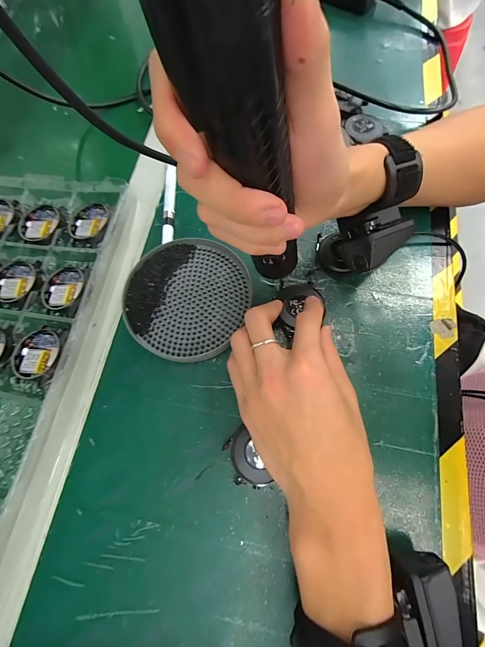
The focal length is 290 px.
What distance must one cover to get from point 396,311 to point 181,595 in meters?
0.27

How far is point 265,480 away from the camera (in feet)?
0.71

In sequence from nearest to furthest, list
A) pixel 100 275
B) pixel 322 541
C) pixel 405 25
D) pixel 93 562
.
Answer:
pixel 322 541
pixel 93 562
pixel 100 275
pixel 405 25

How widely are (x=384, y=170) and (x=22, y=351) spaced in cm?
32.9

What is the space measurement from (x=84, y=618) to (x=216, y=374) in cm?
18.6

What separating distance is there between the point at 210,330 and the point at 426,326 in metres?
0.19

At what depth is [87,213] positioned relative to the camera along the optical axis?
0.31 meters

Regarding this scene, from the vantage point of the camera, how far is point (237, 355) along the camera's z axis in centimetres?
21.0

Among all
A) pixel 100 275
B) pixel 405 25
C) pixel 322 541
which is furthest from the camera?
pixel 405 25

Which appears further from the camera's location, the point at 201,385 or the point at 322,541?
the point at 201,385

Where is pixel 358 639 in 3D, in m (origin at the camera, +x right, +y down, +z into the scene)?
(0.057, 0.154, 0.144)

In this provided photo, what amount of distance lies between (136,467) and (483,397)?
37.3 cm

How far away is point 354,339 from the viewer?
25.5 centimetres

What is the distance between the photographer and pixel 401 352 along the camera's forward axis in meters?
0.25

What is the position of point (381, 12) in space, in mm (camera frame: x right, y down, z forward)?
(196, -440, 406)

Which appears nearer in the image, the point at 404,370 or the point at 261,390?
the point at 261,390

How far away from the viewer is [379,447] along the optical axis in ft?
0.74

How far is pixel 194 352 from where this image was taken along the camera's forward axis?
253 mm

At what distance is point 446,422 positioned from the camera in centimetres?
23.1

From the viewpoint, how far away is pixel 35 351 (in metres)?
0.26

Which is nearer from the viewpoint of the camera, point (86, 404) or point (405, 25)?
point (86, 404)

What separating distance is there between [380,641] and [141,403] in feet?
0.67

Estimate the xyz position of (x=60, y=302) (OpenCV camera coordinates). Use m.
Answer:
(-0.169, -0.019, 0.273)
